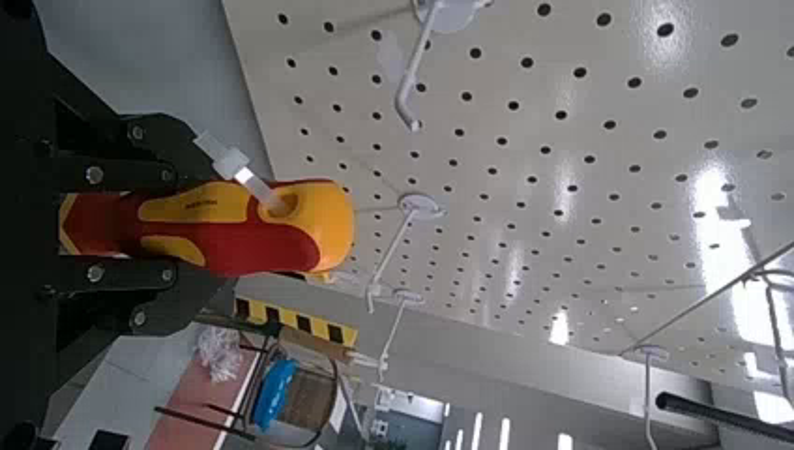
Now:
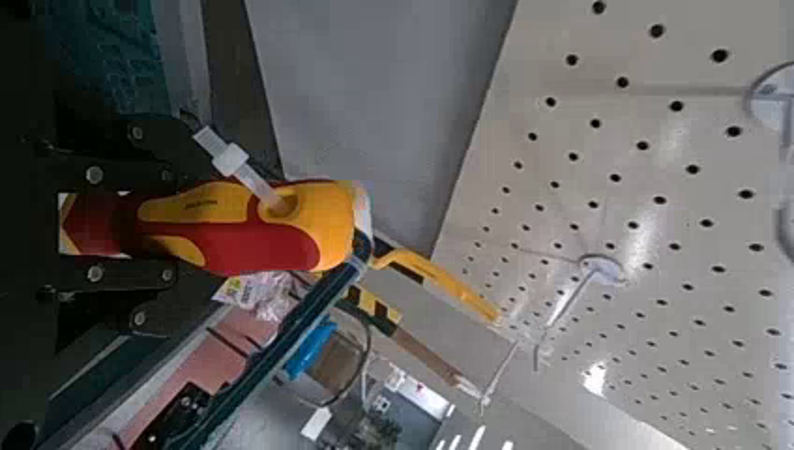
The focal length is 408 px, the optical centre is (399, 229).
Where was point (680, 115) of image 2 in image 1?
[383, 42]
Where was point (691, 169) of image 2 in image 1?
[420, 88]
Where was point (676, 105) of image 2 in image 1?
[376, 35]
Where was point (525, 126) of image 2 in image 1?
[290, 94]
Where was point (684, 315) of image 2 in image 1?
[499, 225]
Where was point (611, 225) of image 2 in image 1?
[401, 161]
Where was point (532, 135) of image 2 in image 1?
[298, 99]
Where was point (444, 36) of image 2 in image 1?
[199, 32]
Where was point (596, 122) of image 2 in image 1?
[333, 70]
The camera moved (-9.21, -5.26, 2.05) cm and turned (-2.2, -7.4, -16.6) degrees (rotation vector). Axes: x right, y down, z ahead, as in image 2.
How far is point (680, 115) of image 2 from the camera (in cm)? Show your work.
Same point in image 1: (383, 42)
Lens distortion: small
With the camera's turn undone = (383, 42) rotated by (2.2, 7.4, 16.6) degrees = (493, 32)
Disparity in x = 493 − 680 = -187 px
Pixels from centre = 493 − 399 = 94 px
Depth = (focal length × move right − pixels from centre × move ahead) / disparity = (408 × (-9.21) − 94 × 2.05) / (-187) = (-3757.68 − 192.7) / (-187) = -3950.38 / (-187) = 21.1 cm
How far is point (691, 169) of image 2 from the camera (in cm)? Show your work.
Same point in image 1: (420, 88)
Lens distortion: small
With the camera's turn undone = (420, 88) rotated by (2.2, 7.4, 16.6) degrees = (517, 87)
Disparity in x = 517 − 691 = -174 px
Pixels from centre = 517 − 399 = 118 px
Depth = (focal length × move right − pixels from centre × move ahead) / disparity = (408 × (-9.21) − 118 × 2.05) / (-174) = (-3757.68 − 241.9) / (-174) = -3999.58 / (-174) = 23.0 cm
